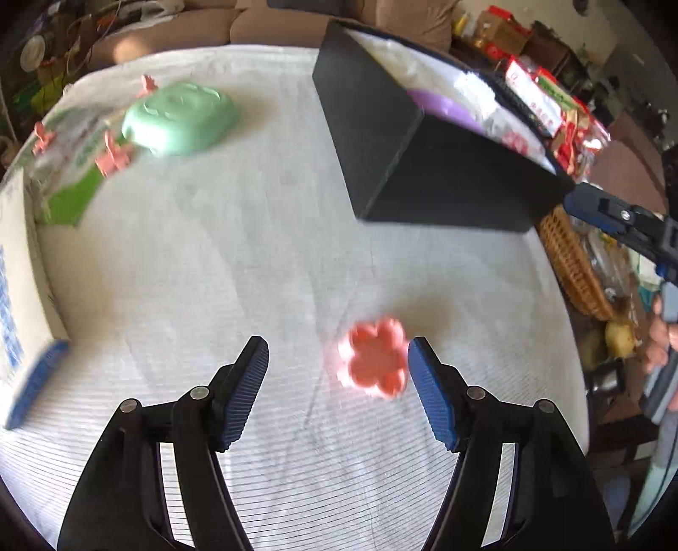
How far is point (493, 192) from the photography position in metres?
0.211

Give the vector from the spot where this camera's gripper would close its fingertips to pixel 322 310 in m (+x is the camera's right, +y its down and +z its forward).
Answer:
(-0.010, -0.009, 0.053)

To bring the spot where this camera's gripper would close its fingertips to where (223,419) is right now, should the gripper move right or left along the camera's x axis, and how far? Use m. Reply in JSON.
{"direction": "left", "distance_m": 0.033}

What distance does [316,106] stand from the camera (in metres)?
0.305

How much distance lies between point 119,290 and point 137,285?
0.016 metres

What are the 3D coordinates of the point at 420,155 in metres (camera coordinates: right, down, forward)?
(0.057, -0.081, 0.160)

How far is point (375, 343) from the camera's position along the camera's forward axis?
0.157m

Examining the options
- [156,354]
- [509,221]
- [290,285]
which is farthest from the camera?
[509,221]

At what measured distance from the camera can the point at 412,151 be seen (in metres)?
0.156

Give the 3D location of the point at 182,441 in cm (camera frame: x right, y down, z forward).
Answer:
(-4.1, 4.4, 5.0)

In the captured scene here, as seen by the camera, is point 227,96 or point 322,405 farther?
point 227,96

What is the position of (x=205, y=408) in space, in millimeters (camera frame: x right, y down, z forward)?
(-41, 41, 66)

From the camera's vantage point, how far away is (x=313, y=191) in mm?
231

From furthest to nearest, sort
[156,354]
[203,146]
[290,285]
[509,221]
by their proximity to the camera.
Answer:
[509,221] > [203,146] > [290,285] > [156,354]

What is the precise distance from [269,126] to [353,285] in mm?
207

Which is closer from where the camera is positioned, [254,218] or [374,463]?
[374,463]

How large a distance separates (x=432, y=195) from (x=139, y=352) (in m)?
0.255

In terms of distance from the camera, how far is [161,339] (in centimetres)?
14.2

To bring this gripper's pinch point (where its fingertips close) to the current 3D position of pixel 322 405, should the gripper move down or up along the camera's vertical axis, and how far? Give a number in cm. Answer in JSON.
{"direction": "down", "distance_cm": 4.9}

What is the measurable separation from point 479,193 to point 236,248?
0.707 ft

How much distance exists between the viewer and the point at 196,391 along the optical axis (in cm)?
7.1

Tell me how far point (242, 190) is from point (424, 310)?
0.612 ft

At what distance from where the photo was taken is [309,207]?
0.222m

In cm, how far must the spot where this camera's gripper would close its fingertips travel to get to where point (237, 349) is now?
6.9

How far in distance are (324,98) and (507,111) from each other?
288mm

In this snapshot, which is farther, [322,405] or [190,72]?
[190,72]

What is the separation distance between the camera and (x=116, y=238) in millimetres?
158
